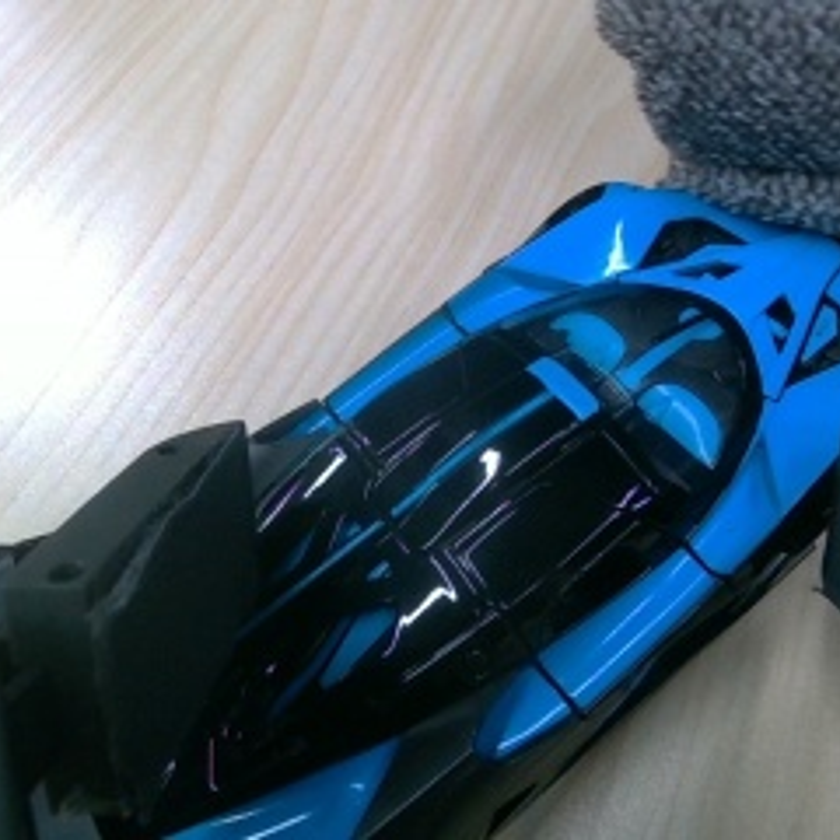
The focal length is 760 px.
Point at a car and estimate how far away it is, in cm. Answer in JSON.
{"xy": [544, 498], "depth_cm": 9.4}
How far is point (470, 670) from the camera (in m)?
0.09
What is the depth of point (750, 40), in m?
0.11
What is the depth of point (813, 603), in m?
0.12
